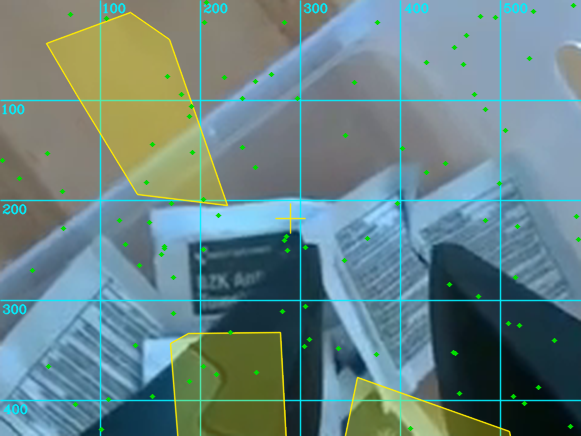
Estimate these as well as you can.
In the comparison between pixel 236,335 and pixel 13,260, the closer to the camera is pixel 236,335.
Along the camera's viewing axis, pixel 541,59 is 196 mm out.
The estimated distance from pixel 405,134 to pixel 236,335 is 171 mm.
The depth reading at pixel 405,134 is 241 mm.
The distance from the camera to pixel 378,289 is 212 mm.
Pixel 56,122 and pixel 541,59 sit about 132 mm from each other.
